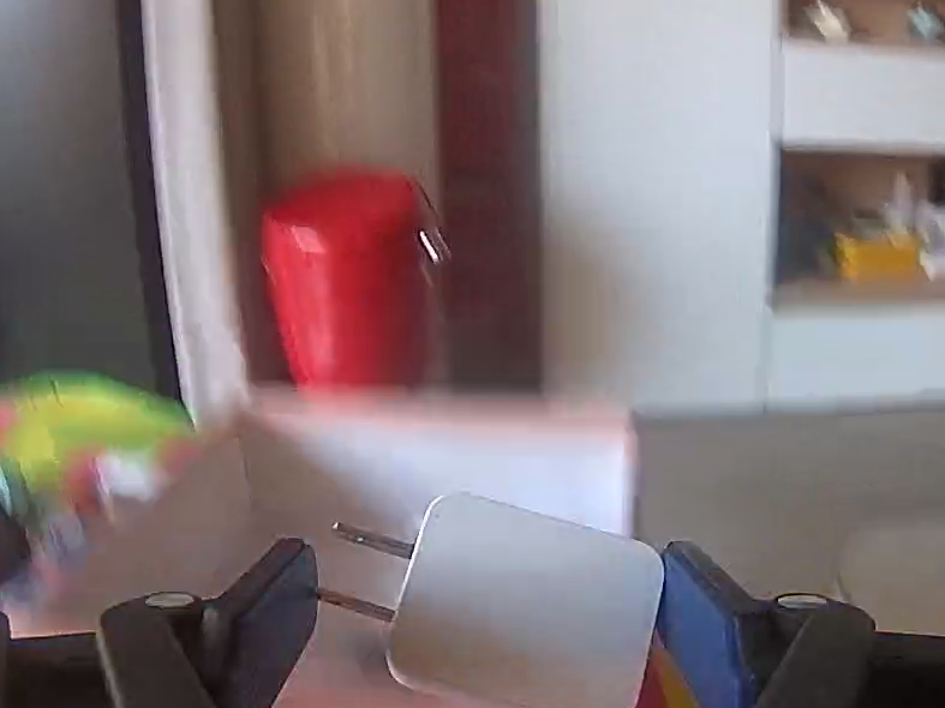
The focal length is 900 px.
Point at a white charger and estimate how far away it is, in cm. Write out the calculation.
Pixel: (526, 629)
Edges: (404, 581), (650, 648)
Apparent size = √((650 - 404)² + (648 - 581)²) = 255 px
True size ≈ 3.9 cm
Distance = focal length · true size / apparent size = 900 · 3.9 / 255 = 13.8 cm
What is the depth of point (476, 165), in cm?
190.1
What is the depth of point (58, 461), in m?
0.51
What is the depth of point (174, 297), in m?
1.27
